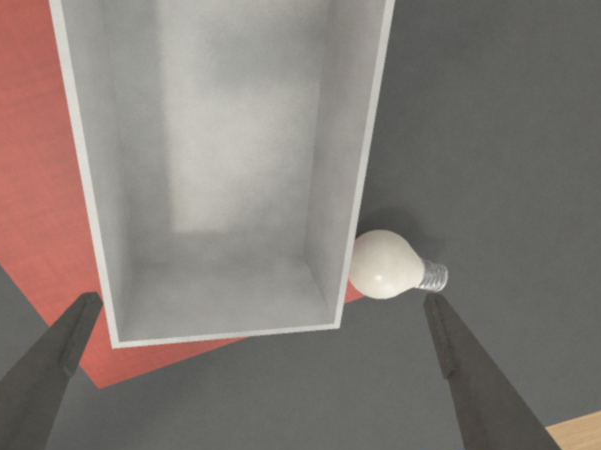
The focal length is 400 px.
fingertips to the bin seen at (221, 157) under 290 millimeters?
yes
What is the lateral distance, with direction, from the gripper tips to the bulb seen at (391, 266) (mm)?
right 82 millimeters
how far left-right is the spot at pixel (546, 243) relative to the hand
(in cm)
right 25.5 centimeters
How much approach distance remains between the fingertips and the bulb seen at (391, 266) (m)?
approx. 0.115 meters
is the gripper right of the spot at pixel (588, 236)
no
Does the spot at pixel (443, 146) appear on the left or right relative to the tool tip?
right
